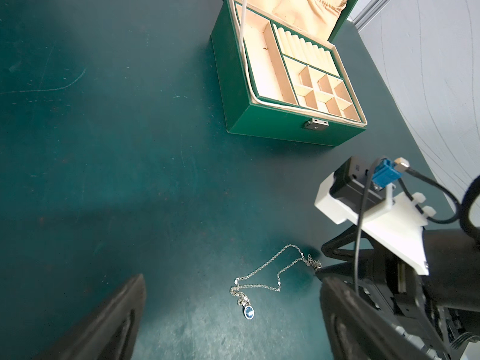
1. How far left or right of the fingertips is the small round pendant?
right by 1.5 centimetres
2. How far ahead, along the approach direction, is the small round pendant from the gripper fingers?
5.5 centimetres
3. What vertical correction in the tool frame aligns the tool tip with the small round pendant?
down by 11.2 centimetres
